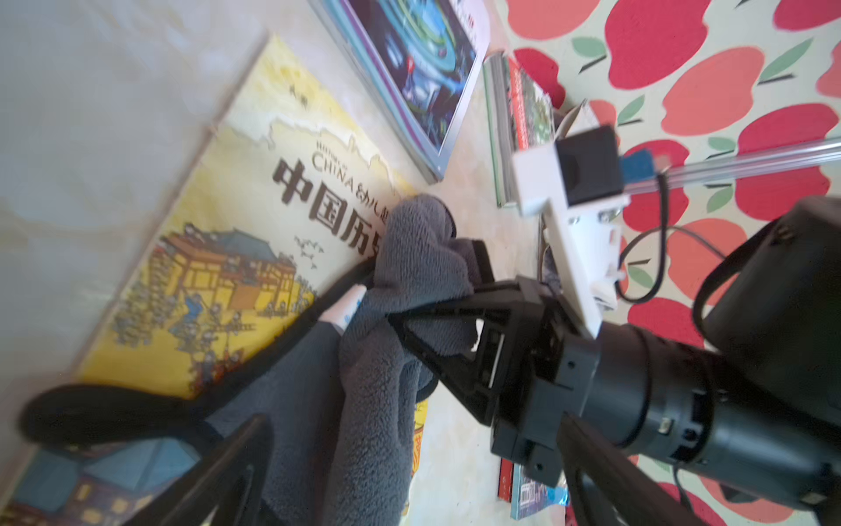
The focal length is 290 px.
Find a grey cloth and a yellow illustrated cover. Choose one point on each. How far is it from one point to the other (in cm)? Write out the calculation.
Grey cloth: pixel (348, 486), depth ≈ 12.1 cm
Yellow illustrated cover: pixel (290, 194), depth ≈ 15.4 cm
Gap in the image plane ≈ 12.6 cm
Depth gap = 15.4 - 12.1 = 3.3 cm
Total distance = sqrt(gap in the image plane^2 + depth gap^2) = sqrt(12.6^2 + 3.3^2) = 13.0 cm
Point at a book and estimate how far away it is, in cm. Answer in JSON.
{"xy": [413, 44], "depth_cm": 24.3}
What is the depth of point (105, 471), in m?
0.096
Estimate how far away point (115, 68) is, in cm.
10.4
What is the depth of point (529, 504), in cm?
34.8
